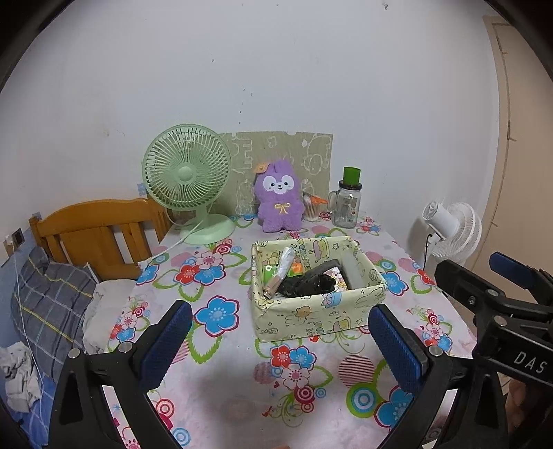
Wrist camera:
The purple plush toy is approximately twelve centimetres in width.
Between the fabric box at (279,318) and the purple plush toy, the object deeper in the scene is the purple plush toy.
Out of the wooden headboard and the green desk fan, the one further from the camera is the wooden headboard.
